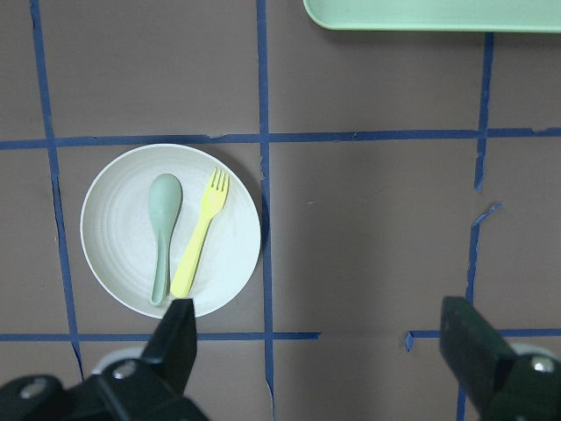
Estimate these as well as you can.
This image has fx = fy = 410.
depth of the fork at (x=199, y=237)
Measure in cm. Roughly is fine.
46 cm
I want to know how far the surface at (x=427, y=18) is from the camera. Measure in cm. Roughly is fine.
43 cm
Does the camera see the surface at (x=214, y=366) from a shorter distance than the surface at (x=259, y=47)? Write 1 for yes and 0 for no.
0
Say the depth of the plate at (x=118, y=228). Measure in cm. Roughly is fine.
47 cm
